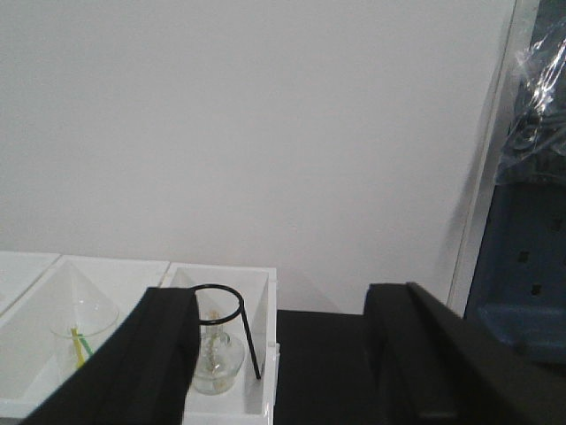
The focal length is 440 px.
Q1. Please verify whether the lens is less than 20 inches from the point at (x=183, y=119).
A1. No.

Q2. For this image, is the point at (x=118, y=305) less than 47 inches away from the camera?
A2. Yes.

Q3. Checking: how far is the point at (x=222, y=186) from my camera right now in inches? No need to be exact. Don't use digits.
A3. Twenty-six inches.

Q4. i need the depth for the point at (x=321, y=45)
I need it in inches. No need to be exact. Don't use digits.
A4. Twenty-four inches.

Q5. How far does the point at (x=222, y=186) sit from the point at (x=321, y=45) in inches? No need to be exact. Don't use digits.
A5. Ten inches.

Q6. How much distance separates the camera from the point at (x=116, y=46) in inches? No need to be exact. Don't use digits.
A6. Twenty-four inches.

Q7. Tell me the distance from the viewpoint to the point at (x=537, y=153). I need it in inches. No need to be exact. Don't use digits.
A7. Twenty-two inches.

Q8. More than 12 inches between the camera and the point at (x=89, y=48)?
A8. Yes.

